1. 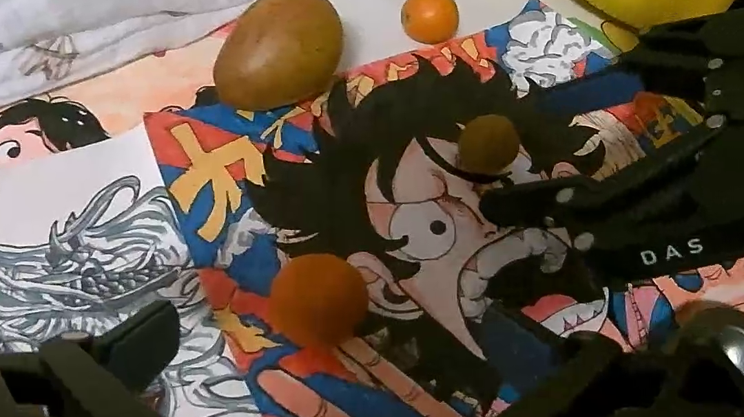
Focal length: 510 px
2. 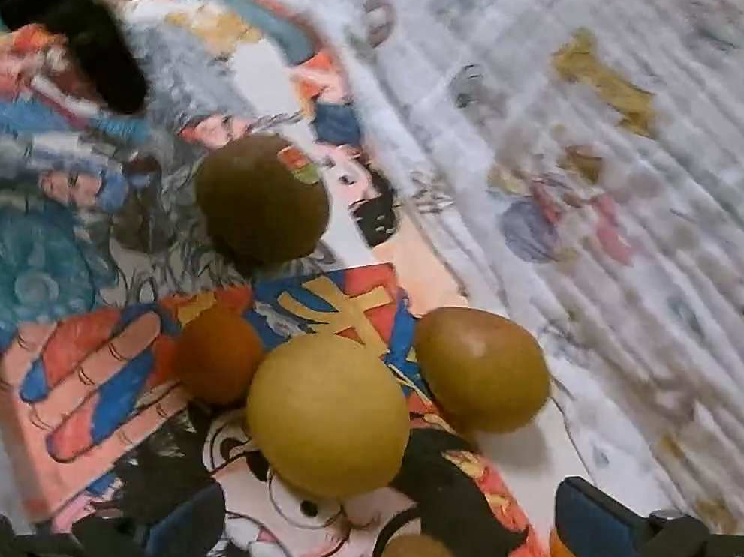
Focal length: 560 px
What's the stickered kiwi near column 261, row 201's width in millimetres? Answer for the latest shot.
roughly 57 mm
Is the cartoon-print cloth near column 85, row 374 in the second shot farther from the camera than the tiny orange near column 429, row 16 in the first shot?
no
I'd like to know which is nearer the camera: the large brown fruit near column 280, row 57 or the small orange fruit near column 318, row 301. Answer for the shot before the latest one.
the small orange fruit
